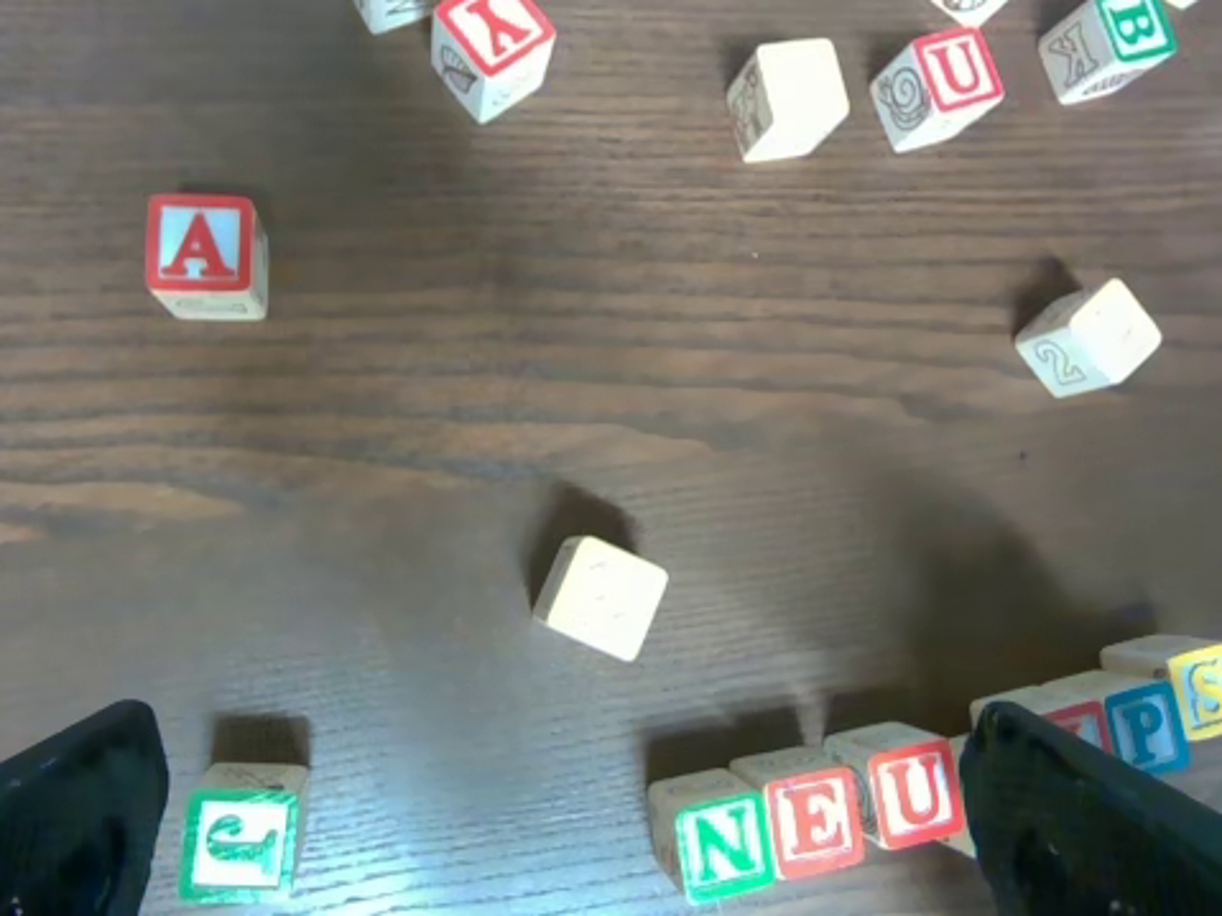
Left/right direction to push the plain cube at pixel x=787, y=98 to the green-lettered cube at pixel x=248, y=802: left.
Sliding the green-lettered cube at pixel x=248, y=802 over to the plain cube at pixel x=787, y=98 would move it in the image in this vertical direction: up.
